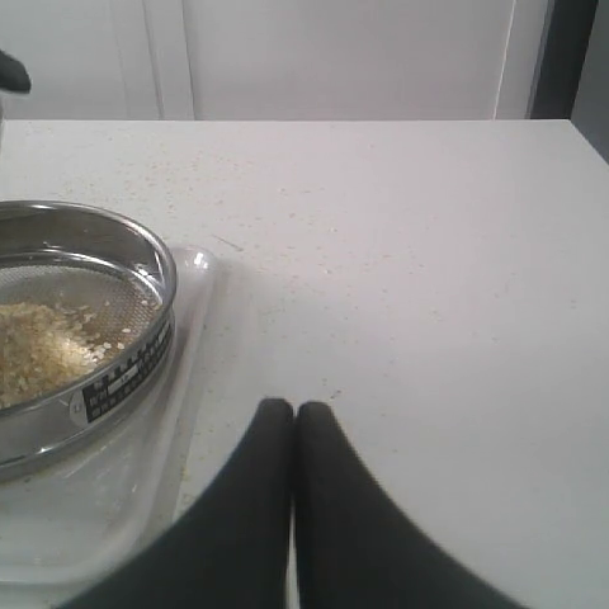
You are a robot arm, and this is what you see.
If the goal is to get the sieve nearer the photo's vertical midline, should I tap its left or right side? left
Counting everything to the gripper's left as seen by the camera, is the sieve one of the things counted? yes
